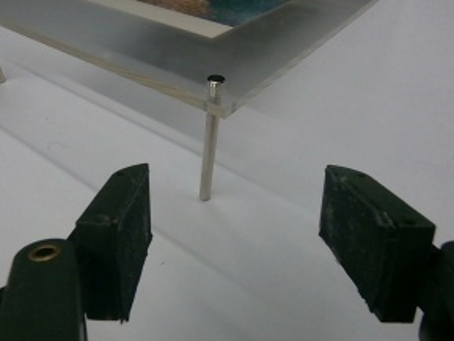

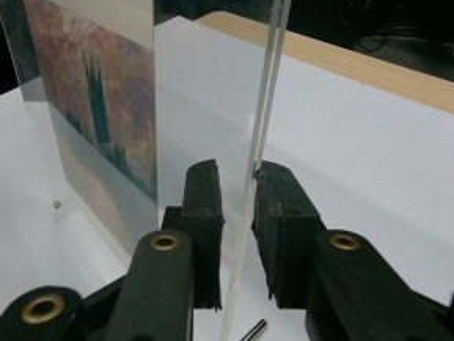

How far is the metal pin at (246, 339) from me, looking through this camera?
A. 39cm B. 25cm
B. 25cm
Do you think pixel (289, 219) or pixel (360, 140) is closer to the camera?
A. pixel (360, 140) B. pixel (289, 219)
B. pixel (289, 219)
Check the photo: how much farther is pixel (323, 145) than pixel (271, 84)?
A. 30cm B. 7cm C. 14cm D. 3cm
A. 30cm
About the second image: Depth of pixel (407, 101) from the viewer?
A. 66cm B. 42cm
B. 42cm
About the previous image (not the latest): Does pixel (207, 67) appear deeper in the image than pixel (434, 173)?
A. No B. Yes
A. No
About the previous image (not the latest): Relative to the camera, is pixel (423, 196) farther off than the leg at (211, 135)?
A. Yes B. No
A. Yes
